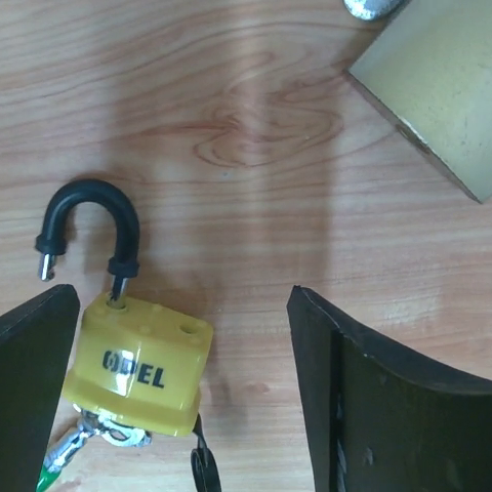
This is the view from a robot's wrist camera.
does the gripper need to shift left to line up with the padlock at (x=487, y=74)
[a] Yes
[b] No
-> b
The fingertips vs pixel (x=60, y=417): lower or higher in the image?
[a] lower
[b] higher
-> b
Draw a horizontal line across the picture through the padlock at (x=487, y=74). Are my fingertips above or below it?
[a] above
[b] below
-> b
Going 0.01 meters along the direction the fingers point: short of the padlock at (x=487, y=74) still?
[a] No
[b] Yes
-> b
